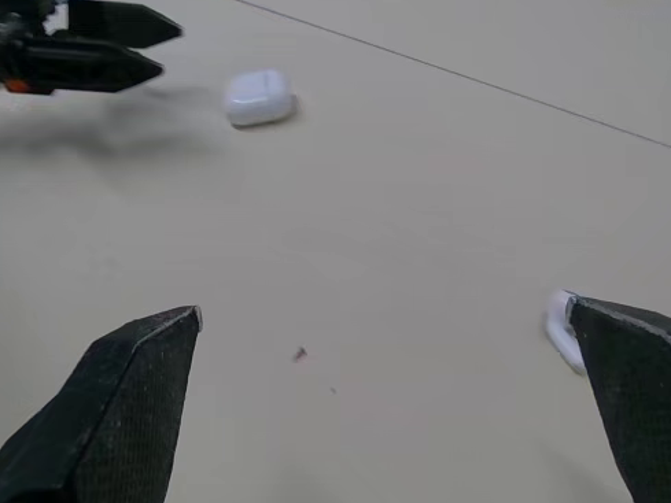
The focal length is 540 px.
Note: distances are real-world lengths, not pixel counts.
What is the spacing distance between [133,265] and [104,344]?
0.630 ft

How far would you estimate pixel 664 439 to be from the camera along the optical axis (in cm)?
7.1

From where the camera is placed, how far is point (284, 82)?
1.186ft

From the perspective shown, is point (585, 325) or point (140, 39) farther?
point (140, 39)

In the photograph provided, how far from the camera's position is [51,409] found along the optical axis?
0.064m

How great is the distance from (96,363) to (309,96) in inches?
13.02

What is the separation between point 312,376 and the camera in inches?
7.52

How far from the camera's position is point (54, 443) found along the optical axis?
5.9 cm

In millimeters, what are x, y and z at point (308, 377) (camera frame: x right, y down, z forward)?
(-10, 46, 191)

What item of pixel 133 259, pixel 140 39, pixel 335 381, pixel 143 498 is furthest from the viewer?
pixel 140 39

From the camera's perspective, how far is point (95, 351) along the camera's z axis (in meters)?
0.075

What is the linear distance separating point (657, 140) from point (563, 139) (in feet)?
0.158

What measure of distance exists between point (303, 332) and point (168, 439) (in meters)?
0.126

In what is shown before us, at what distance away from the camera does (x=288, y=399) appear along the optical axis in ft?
0.601

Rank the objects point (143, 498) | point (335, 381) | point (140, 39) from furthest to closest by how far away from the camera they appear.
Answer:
point (140, 39) → point (335, 381) → point (143, 498)

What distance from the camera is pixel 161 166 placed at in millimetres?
327

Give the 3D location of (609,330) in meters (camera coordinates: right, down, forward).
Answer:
(0.045, 0.013, 0.086)

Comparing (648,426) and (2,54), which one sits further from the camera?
(2,54)

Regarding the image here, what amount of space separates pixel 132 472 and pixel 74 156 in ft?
1.074

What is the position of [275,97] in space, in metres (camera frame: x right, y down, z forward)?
(-0.039, -0.099, 0.349)

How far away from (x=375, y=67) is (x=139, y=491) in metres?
0.374

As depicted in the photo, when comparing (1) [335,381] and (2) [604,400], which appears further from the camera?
(1) [335,381]

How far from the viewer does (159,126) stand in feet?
1.210
